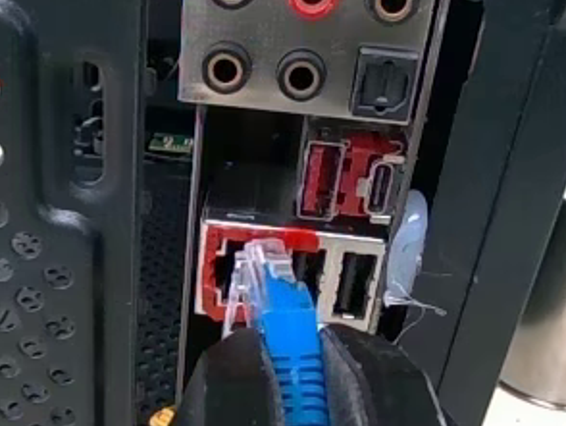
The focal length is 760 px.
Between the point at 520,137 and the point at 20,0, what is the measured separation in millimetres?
79

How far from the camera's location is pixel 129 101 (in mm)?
119

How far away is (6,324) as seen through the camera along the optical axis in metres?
0.133

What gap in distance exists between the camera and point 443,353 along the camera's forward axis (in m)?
0.142

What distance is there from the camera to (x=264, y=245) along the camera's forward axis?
132mm

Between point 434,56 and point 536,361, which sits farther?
point 536,361

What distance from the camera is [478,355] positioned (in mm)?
142

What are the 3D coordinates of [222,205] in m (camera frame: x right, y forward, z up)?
(-0.011, 0.132, 0.001)

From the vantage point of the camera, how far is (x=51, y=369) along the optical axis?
0.452 feet

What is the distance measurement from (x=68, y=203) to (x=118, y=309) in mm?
22

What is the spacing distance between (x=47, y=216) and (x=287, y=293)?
1.70 inches

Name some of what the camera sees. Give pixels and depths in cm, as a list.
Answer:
- red-framed port (239,270): 13.3 cm

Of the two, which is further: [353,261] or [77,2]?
[353,261]

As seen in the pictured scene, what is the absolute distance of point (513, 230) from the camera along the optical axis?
131mm

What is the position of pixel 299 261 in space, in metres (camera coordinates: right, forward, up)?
(0.003, 0.136, -0.009)

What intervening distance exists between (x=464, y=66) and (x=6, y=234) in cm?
7.9

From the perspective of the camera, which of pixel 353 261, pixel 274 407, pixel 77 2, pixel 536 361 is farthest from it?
pixel 536 361

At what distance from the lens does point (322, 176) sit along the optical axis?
0.424ft
